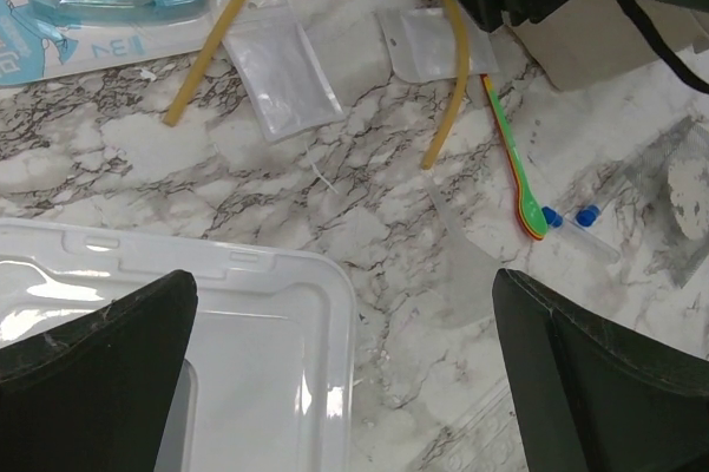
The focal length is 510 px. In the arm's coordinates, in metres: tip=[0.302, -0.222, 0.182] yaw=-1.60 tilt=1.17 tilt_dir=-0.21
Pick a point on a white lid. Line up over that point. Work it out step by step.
White lid: at (256, 353)
Going straight down, the gripper lands at: (245, 316)
Offset right in the picture ≈ 0.007 m
Offset up in the picture ≈ -0.020 m
Picture right, in the arm's axes = (cos(yaw), sin(yaw)) = (cos(-1.60), sin(-1.60)) = (-0.029, -1.000)
Picture up, in the arm's axes = (-sin(yaw), cos(yaw)) = (1.000, -0.029)
Move = offset right · picture right + offset up · picture up = 0.007 · (-0.029, -1.000) + (-0.020) · (1.000, -0.029) = (-0.020, -0.006) m
Goal = tip + move = (0.302, -0.222) + (-0.020, -0.006) = (0.282, -0.228) m
Length of the move = √((-0.020)² + (-0.006)²) = 0.021 m
Lined up before moving (within 0.02 m)? 0.021 ≥ 0.02, so no
